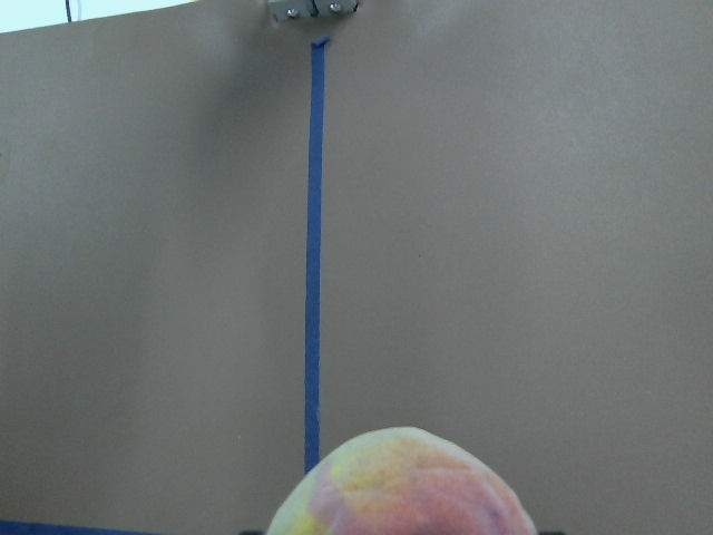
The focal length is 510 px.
Between pixel (301, 502) and pixel (116, 402), the nearer to the camera turns out to be pixel (301, 502).
The distance between the camera and pixel (387, 41) comes out to 38.1 centimetres.
The camera is separated from pixel (534, 370) by 31.7 centimetres.
The distance from the camera to pixel (71, 352) is 38.3 centimetres.
Relative to the camera, pixel (71, 339) sits at a depth of 38.6 centimetres.
